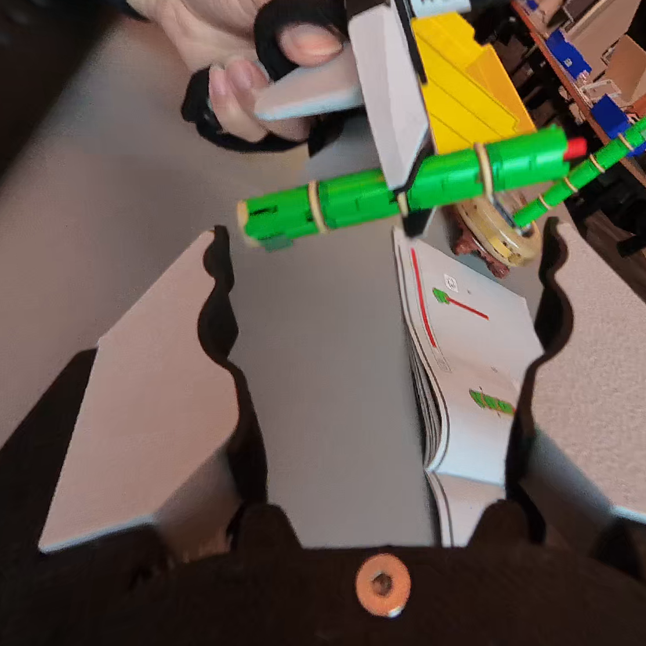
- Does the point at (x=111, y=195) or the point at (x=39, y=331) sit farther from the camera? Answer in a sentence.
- My answer is the point at (x=111, y=195).
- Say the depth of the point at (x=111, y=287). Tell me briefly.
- Roughly 212 millimeters.
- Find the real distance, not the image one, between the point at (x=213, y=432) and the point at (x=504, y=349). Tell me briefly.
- Estimated: 341 millimeters.
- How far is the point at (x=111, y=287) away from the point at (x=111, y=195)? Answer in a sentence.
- It's about 52 millimeters.
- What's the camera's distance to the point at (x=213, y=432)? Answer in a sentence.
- It's 77 millimeters away.
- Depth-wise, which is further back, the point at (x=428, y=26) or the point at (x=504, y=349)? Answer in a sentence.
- The more distant is the point at (x=428, y=26).
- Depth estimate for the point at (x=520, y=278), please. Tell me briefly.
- Maybe 475 millimeters.
